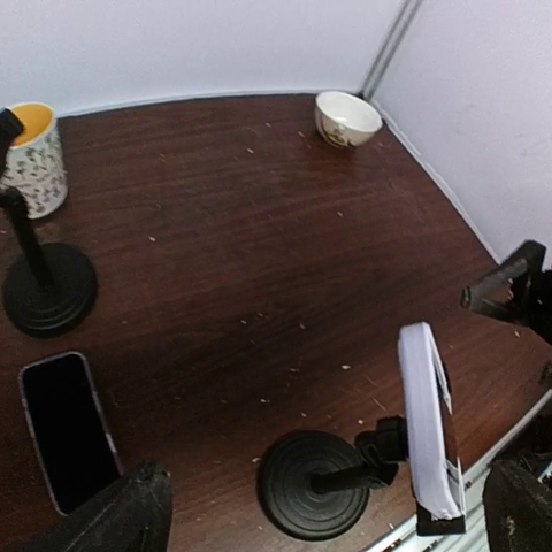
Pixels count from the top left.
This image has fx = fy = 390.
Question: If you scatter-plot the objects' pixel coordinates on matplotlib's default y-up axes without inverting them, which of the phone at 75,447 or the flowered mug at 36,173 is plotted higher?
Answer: the phone

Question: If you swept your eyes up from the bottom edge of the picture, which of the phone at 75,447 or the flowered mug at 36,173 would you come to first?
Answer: the phone

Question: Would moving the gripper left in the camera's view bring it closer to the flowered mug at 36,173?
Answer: yes

